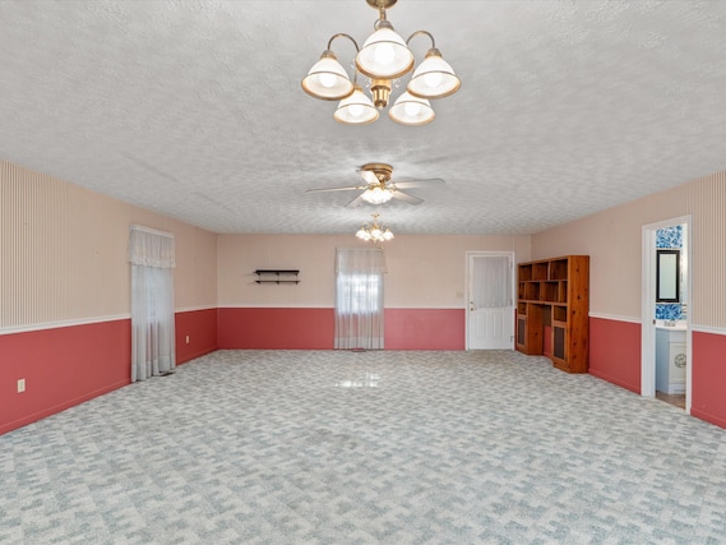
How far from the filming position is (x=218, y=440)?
372 cm

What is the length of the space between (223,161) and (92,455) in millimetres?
2659

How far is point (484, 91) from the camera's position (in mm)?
2445

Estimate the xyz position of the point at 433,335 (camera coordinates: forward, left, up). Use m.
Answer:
(9.01, -1.50, -1.33)

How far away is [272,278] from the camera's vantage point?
9.04 meters

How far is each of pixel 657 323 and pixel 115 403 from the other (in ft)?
21.8

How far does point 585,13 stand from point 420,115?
777 millimetres

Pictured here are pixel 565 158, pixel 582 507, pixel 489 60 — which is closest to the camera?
pixel 489 60

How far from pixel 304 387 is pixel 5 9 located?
4.77 m

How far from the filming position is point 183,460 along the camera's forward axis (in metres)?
3.32

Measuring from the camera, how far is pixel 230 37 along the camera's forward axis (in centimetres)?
196

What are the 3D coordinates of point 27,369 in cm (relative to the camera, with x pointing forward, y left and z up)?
(423, 328, -95)

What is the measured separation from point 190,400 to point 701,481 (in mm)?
4898

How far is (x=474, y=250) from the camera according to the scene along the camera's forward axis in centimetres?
894

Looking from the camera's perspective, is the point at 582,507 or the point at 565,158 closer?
the point at 582,507

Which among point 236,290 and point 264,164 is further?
point 236,290

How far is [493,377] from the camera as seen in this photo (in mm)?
6288

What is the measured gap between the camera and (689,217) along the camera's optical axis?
4446mm

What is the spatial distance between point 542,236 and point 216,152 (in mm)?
6659

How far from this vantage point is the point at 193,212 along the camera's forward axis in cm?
650

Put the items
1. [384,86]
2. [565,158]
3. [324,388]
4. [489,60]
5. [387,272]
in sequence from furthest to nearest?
[387,272] > [324,388] > [565,158] > [489,60] > [384,86]

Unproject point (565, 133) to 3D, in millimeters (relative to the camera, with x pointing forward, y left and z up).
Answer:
(3072, -1487, 1020)

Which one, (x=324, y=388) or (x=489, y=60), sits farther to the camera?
(x=324, y=388)
